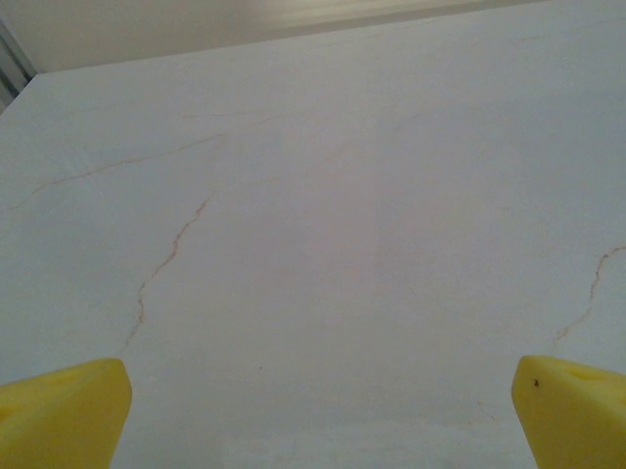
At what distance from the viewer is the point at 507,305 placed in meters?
0.172

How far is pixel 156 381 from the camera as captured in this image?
0.168 metres

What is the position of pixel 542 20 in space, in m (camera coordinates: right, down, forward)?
(0.209, -0.195, 0.347)

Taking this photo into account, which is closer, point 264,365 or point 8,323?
point 264,365

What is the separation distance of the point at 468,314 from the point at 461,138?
13.0 cm

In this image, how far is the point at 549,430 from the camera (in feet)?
0.264

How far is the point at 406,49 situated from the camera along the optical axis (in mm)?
340

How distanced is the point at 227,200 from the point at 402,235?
4.27 inches

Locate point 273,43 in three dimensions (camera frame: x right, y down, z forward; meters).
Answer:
(-0.040, -0.190, 0.381)

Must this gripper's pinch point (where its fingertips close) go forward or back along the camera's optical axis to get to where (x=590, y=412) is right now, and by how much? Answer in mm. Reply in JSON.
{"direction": "back", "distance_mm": 25}

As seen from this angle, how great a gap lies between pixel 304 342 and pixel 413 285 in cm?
5.8

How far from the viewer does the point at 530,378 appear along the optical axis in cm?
8.6

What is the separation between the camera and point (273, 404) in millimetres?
156

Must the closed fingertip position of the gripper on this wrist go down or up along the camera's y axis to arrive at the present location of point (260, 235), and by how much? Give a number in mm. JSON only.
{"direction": "up", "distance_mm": 34}

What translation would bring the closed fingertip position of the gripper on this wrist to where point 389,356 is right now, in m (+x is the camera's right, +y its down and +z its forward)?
(0.031, 0.017, 0.069)

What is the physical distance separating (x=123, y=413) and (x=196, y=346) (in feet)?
0.279

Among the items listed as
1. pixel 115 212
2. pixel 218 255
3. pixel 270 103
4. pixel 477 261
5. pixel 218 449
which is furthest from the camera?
pixel 270 103

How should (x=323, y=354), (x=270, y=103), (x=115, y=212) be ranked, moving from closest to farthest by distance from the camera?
(x=323, y=354) < (x=115, y=212) < (x=270, y=103)

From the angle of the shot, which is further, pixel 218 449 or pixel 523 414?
pixel 218 449

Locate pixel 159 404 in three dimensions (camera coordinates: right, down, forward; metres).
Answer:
(-0.065, 0.072, 0.161)

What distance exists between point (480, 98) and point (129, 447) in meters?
0.297

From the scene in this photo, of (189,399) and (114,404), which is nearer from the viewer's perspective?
(114,404)

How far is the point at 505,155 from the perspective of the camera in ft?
0.772

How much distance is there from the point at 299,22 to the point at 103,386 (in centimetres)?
40.2

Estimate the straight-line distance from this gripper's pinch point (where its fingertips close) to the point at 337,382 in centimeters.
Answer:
7.1

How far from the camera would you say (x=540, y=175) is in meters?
0.221

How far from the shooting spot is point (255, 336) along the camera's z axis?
0.579ft
